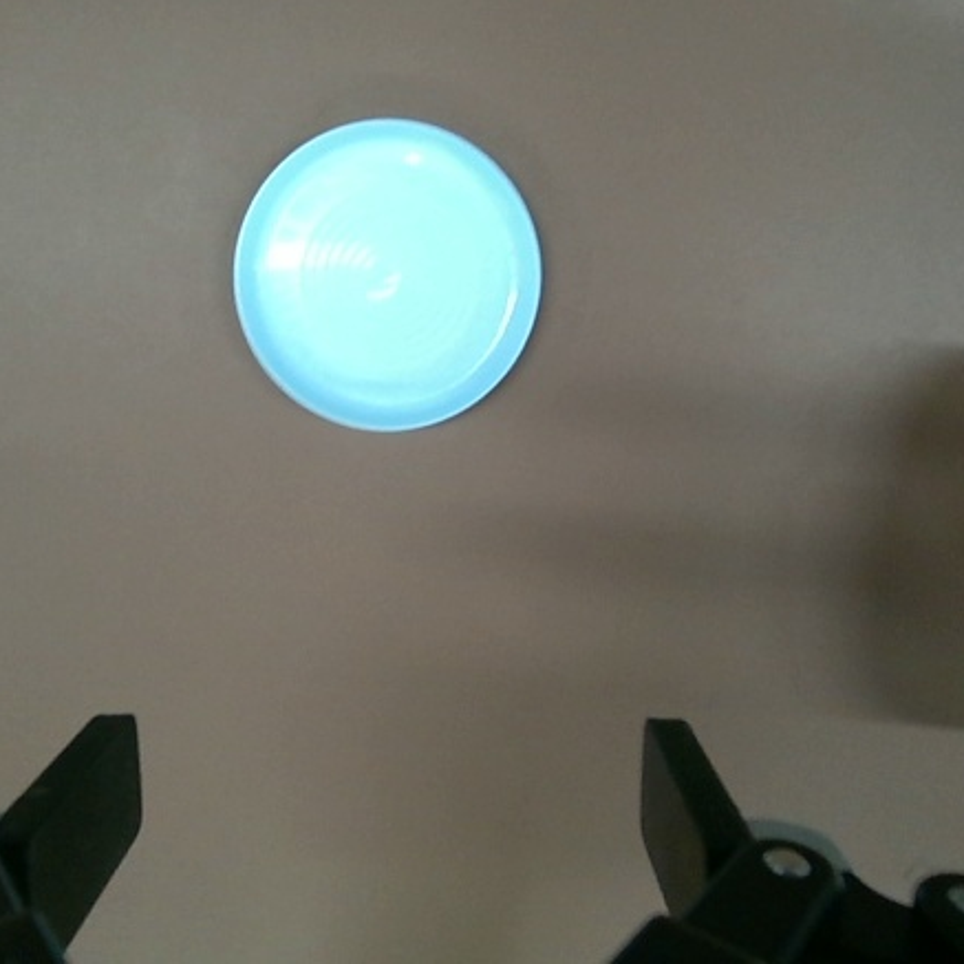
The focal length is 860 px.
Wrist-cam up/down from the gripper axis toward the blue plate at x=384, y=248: Up
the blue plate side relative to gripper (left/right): Left
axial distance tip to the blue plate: 0.375 m
